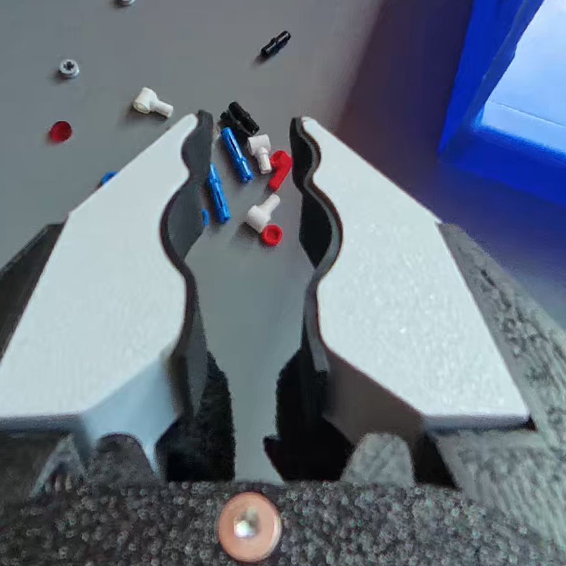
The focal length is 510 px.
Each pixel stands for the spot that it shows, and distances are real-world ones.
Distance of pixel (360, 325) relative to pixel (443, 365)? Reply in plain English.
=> Straight line: 0.5 inches.
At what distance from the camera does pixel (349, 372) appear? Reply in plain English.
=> Close to 2.9 inches.
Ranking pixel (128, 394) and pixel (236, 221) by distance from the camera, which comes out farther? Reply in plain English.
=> Pixel (236, 221) is deeper.
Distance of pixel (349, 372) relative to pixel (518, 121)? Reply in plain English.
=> Around 5.2 inches, point to point.
